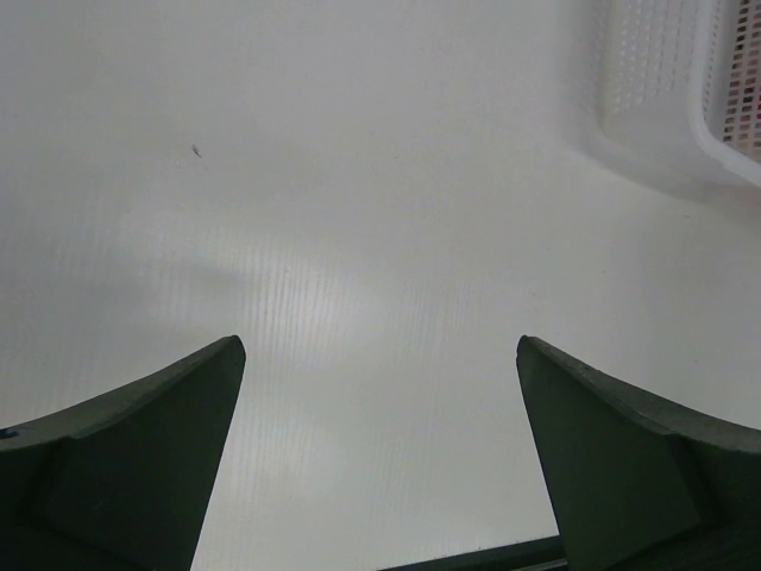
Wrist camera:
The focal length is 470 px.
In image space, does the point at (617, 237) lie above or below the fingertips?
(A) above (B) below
A
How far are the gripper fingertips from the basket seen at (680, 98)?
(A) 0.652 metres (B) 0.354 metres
B
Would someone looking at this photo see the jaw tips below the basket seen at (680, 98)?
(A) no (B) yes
B
